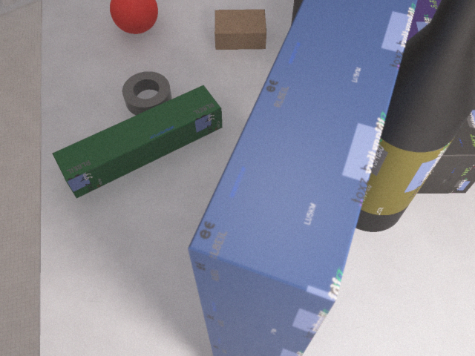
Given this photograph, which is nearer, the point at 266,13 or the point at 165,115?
the point at 165,115

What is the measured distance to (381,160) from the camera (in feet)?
1.283

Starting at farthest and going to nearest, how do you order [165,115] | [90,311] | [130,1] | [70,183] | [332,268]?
[130,1] → [165,115] → [70,183] → [90,311] → [332,268]

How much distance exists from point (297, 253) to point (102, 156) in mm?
377

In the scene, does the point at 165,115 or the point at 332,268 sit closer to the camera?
the point at 332,268

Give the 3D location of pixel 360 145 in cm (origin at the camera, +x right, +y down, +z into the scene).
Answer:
(5.0, -1.3, 18.9)

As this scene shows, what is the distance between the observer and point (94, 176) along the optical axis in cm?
50.4

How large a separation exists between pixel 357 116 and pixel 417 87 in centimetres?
15.4

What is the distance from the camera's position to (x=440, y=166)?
0.470 metres

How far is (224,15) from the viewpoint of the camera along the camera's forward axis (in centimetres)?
62.8

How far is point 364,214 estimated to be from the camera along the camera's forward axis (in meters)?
0.469

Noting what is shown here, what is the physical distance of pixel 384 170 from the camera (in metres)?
0.399

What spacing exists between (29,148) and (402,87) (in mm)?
1389

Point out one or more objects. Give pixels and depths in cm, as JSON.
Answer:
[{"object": "box", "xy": [138, 141], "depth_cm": 51.0}]

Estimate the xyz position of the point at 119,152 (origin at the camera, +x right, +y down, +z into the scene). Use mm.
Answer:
(-126, -28, 503)

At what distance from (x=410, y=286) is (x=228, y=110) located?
0.953 feet

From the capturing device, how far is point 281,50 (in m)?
0.216

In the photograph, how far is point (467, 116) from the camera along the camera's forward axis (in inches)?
13.49
